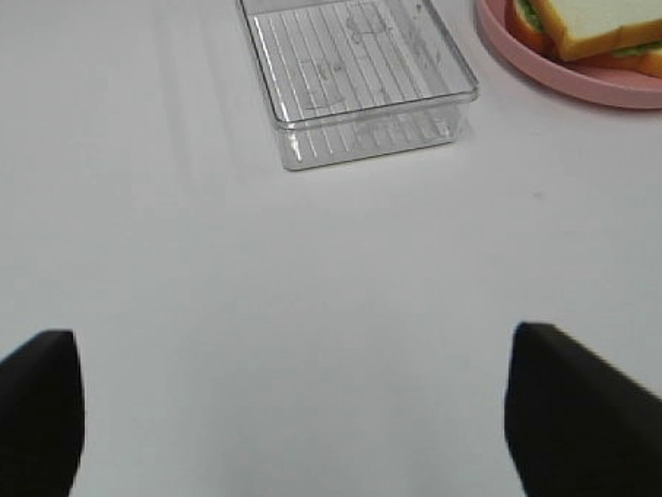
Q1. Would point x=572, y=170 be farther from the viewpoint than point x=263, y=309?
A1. Yes.

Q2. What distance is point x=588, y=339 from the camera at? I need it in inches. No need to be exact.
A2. 13

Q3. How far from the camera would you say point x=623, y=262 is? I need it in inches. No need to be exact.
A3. 14

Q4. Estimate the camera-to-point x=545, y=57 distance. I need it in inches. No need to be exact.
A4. 18

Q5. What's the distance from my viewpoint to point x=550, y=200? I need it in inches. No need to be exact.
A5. 15

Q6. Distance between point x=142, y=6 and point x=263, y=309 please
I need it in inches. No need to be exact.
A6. 10

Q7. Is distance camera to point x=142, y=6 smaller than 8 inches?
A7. No.

